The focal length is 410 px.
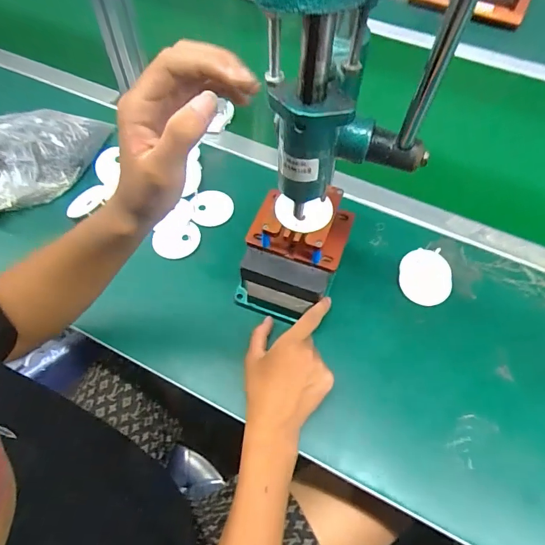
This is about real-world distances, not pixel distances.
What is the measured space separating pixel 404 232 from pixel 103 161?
0.448m

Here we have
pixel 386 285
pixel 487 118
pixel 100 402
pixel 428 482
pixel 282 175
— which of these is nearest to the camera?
pixel 282 175

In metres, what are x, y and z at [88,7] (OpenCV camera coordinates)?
(-0.411, -0.591, 0.904)

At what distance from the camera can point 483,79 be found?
730 millimetres

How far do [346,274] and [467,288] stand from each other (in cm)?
15.7

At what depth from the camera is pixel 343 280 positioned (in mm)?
539

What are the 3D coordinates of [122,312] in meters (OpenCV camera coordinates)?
(-0.188, 0.050, 0.507)

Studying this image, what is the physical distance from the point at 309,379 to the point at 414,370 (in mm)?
144

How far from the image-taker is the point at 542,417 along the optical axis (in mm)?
455

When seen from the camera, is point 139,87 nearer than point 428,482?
Yes

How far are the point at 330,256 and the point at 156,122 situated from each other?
10.15 inches

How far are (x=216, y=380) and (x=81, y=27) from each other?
88.9cm

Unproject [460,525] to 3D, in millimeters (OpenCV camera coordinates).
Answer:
(183, 246, 394)

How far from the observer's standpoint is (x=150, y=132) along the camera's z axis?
0.265m

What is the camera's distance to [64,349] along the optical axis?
2.147 ft

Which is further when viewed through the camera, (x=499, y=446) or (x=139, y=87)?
(x=499, y=446)

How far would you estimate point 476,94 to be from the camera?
27.89 inches

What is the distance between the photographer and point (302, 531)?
0.506 meters

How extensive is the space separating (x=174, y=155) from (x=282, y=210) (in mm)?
215

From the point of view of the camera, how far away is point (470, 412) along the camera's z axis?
0.449 metres

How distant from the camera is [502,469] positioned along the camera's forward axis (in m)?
0.426

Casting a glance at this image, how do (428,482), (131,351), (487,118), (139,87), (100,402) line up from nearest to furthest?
1. (139,87)
2. (428,482)
3. (131,351)
4. (100,402)
5. (487,118)
